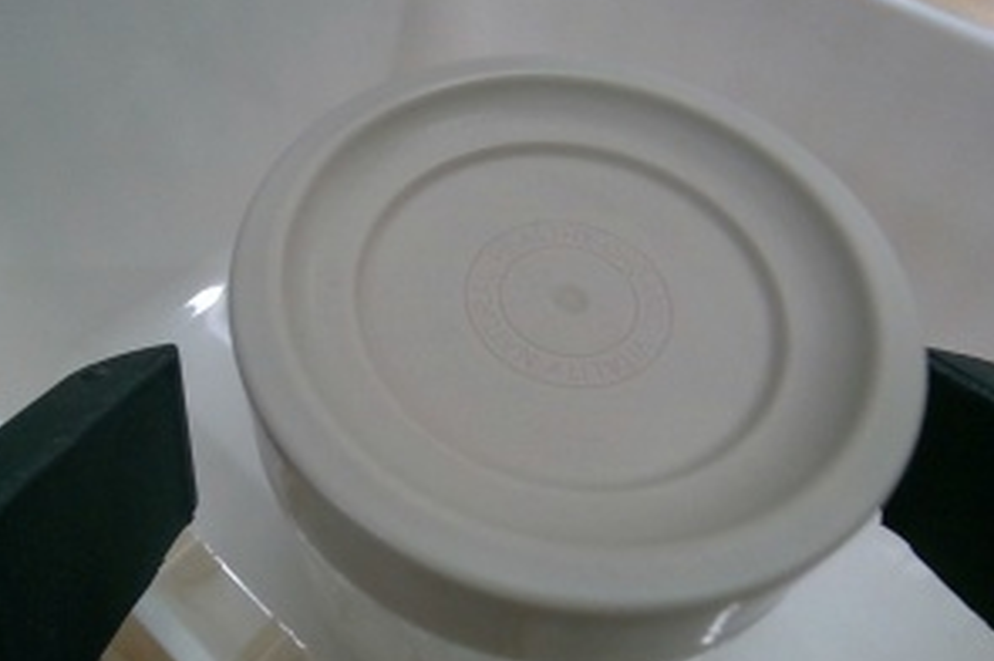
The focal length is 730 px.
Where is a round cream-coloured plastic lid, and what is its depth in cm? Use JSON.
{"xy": [577, 349], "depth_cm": 8.4}
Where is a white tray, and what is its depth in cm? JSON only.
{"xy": [96, 65], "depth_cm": 13.6}
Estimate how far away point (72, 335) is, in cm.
16.6
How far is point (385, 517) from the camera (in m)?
0.066
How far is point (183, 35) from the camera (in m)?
0.147
